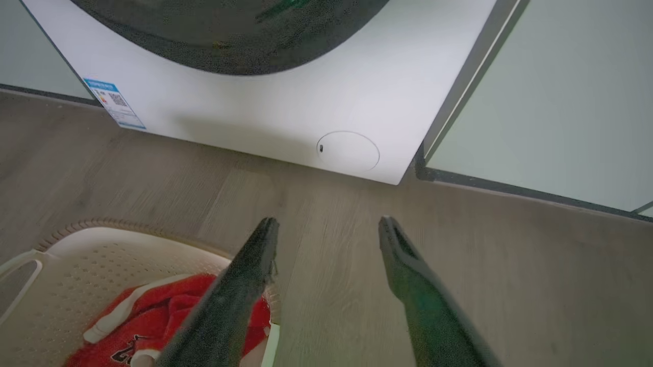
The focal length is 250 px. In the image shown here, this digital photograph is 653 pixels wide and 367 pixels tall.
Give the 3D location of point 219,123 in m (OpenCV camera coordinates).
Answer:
(-0.192, -0.106, 0.463)

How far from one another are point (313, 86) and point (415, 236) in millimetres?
316

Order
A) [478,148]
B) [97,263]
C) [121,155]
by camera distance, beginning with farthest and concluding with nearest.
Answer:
[121,155] → [478,148] → [97,263]

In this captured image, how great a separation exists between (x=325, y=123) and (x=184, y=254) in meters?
0.272

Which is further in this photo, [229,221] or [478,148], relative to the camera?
[229,221]

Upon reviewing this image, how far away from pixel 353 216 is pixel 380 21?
31.8cm

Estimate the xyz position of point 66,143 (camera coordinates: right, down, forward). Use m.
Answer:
(-0.602, -0.087, 0.568)

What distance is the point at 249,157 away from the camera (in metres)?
0.551

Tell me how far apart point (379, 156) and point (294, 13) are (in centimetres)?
26.7

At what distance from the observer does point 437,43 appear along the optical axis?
276 mm

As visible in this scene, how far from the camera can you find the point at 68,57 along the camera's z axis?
1.316 ft

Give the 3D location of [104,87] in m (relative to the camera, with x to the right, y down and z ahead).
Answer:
(-0.396, -0.169, 0.444)

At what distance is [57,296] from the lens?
0.962 ft

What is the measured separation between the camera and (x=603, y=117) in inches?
12.55

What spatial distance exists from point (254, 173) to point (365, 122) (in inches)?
10.31

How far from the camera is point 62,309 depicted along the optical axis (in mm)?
299

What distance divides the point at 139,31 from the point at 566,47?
1.620ft

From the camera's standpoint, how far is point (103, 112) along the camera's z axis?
61.6cm

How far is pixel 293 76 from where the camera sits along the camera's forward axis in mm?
346

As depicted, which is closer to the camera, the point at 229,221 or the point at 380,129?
the point at 380,129

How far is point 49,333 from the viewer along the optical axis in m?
0.288

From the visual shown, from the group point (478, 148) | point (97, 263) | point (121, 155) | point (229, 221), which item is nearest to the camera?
point (97, 263)

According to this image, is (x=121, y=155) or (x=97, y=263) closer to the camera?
(x=97, y=263)
